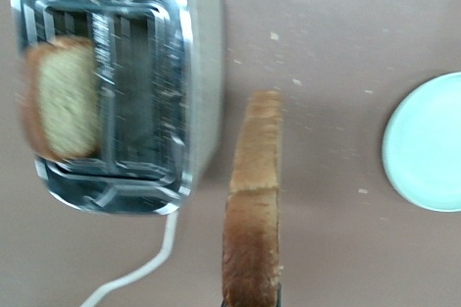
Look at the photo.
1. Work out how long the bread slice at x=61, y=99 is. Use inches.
around 4.1 inches
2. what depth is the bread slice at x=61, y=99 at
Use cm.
It's about 32.0 centimeters away.
